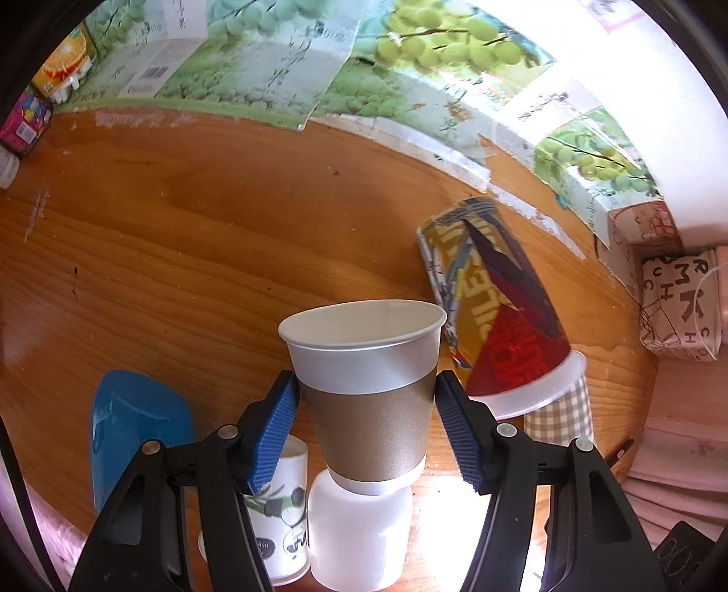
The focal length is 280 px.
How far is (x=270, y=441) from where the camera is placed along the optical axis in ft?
0.275

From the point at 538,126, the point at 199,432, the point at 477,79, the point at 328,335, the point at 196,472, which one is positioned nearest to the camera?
the point at 196,472

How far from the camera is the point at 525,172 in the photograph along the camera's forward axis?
0.220m

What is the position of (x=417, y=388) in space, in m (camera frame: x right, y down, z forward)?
(0.020, 0.032, 0.102)

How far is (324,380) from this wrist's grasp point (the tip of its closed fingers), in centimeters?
3.6

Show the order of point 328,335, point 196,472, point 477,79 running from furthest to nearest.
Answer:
point 477,79 > point 328,335 > point 196,472

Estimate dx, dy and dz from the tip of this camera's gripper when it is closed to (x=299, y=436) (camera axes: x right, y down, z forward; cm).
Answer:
(-4.2, 5.1, 3.3)

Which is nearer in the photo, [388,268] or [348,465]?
[348,465]

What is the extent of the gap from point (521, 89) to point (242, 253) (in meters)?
0.265

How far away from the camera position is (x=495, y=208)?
0.143 m

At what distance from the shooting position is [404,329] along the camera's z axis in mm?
99

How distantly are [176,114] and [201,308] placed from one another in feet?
0.528

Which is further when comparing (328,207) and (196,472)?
(328,207)

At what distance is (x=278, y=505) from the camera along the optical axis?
4.14 inches

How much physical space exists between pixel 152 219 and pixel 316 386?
160 mm

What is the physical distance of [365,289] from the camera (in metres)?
0.176

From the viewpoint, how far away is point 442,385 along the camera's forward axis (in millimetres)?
108

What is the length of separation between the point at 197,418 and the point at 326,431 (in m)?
0.101

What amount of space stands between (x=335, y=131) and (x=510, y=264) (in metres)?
0.150

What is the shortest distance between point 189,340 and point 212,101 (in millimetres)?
183

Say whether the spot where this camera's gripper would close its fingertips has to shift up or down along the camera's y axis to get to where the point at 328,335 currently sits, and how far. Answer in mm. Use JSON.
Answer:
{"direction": "up", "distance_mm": 24}

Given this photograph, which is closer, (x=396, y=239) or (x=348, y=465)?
(x=348, y=465)

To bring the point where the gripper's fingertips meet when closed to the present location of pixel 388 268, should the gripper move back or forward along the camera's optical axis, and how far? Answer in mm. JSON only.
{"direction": "forward", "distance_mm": 50}

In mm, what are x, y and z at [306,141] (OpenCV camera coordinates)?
(-41, -115, 170)

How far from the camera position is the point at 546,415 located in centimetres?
16.3

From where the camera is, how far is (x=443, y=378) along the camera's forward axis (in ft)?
0.360

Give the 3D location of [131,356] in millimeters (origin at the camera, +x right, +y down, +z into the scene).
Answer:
(-156, 34, 137)
